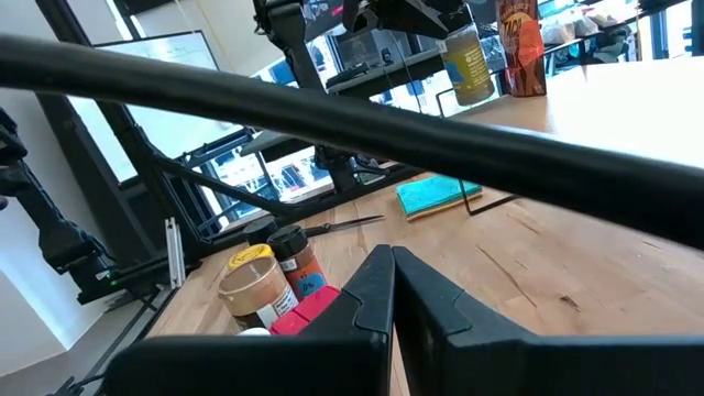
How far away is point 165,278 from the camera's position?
0.80 metres

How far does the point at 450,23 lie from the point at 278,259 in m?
0.33

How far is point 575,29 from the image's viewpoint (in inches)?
84.45

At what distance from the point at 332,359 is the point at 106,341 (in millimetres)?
3376

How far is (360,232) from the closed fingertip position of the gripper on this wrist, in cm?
48.6

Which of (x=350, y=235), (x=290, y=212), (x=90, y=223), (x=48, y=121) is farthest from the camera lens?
(x=90, y=223)

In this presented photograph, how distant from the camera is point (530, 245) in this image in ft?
1.31

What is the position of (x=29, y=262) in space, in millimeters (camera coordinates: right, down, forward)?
(-2413, 464, 2588)

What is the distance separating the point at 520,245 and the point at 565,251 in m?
0.05

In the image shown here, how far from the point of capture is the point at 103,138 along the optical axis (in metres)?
2.27

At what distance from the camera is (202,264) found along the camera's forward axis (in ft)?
2.44

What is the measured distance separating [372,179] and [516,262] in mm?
429

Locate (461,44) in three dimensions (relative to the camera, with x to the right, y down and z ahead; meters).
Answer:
(0.117, -0.174, 0.400)

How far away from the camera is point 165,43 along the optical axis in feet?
8.86

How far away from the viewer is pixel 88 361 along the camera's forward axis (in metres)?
2.45

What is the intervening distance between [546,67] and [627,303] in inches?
10.33

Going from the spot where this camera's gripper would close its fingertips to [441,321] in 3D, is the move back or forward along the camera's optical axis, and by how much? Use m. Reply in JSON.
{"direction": "back", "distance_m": 0.047}

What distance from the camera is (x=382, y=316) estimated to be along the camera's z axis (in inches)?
2.54

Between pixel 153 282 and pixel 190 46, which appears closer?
pixel 153 282

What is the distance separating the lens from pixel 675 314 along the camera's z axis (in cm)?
26.4

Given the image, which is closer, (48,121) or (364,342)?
(364,342)

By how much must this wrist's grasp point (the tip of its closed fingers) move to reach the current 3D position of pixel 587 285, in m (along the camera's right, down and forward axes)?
(0.197, 0.059, 0.209)

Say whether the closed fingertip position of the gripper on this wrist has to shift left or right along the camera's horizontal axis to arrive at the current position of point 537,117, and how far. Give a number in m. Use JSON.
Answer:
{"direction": "right", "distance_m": 0.161}

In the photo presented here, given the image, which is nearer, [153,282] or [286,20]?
[286,20]

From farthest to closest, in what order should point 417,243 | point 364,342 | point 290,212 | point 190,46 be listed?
point 190,46
point 290,212
point 417,243
point 364,342

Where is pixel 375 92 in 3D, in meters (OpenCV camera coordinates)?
(0.058, -0.341, 1.143)

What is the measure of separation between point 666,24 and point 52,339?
523.1 cm
